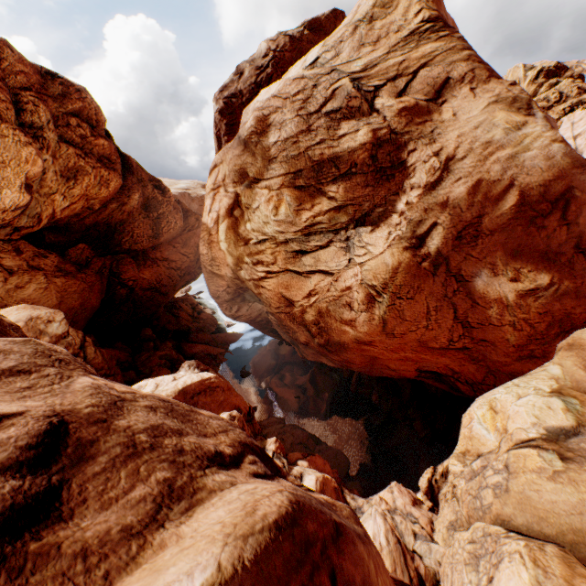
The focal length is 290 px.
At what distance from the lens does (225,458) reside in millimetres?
4750

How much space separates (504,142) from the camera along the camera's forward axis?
46.5 feet

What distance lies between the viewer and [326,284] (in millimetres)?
17453

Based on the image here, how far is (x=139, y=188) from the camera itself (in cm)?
3058

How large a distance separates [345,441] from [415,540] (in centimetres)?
1839

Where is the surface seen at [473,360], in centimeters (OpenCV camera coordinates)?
(960, 357, 1556)

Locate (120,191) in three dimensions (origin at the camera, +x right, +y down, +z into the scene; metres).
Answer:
(-17.38, -10.19, 29.50)

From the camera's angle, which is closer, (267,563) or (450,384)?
(267,563)

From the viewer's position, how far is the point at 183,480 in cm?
363

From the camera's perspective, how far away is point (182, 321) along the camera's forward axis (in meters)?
47.5

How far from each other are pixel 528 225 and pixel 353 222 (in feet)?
27.7

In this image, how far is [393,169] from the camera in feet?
54.6

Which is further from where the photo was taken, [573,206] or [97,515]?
[573,206]

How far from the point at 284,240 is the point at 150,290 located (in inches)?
988

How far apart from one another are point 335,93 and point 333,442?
29.3 metres

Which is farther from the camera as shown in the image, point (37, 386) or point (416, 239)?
point (416, 239)

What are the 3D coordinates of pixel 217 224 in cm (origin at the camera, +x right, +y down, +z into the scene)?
(-554, -500, 2148)

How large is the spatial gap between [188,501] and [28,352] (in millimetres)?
4112

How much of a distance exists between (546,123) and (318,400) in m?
30.7

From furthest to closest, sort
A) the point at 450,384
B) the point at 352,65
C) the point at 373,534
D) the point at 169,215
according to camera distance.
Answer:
the point at 169,215 → the point at 352,65 → the point at 450,384 → the point at 373,534

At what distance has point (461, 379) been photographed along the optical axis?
1641 centimetres

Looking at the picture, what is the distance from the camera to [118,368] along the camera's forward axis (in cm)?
2850

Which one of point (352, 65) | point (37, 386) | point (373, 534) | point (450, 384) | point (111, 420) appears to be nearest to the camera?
point (111, 420)
